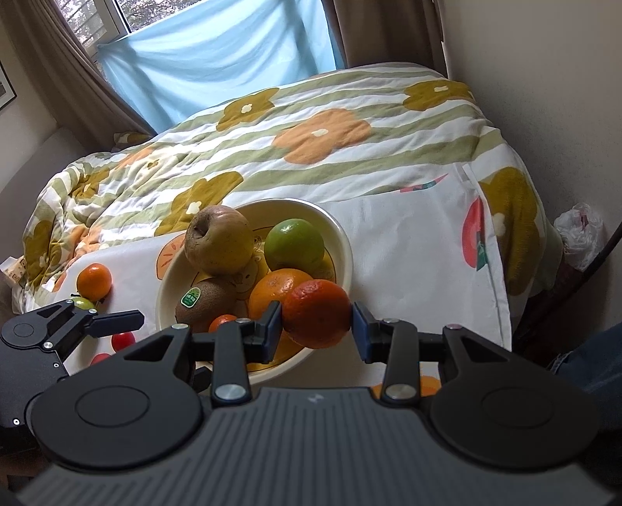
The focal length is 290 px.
Out of the spot at (98,341) and the spot at (178,185), the one further from the camera is the spot at (178,185).
Out of the spot at (395,45) and the spot at (526,191), the one further from the camera is the spot at (395,45).
Out of the spot at (355,222) and the spot at (269,37), the one further from the camera is the spot at (269,37).
The spot at (376,144) sits 71.2 centimeters from the camera.
